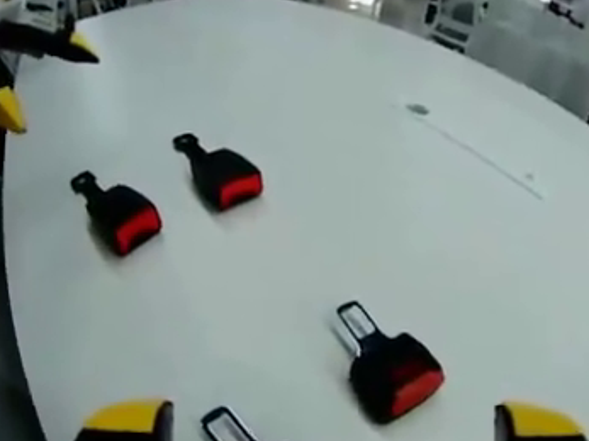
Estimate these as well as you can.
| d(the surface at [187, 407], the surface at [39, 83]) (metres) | 0.789 |
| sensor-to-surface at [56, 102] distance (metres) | 0.530 |
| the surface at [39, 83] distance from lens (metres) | 0.618 |
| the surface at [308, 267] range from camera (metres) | 0.289 |
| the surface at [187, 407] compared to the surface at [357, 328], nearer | surface at [187, 407] |
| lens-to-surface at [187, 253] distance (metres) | 0.291 |
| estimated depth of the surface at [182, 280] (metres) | 0.270 |
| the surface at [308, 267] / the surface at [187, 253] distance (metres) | 0.101 |
